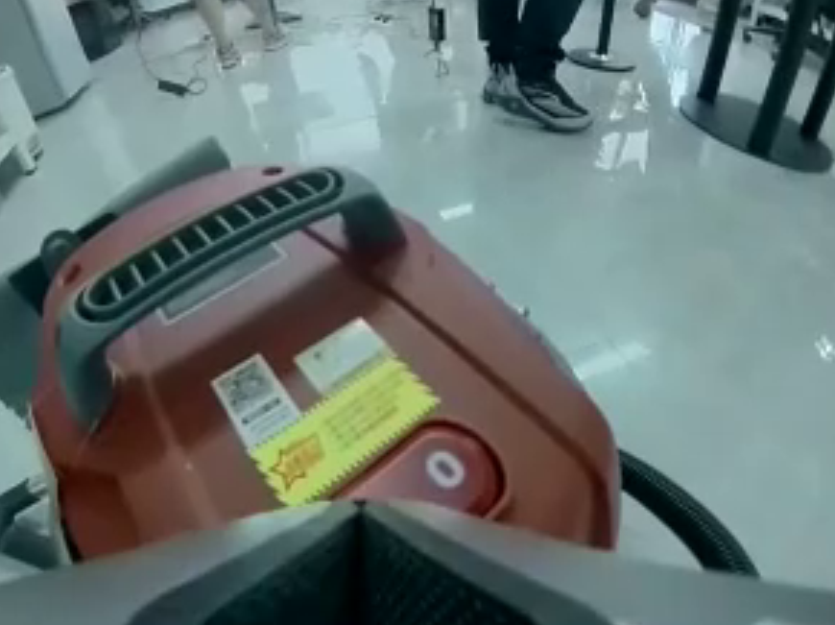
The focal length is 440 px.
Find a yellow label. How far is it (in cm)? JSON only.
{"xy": [344, 430], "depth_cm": 13.6}
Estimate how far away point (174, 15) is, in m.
3.78
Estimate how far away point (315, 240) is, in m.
0.19
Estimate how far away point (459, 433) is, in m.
0.14
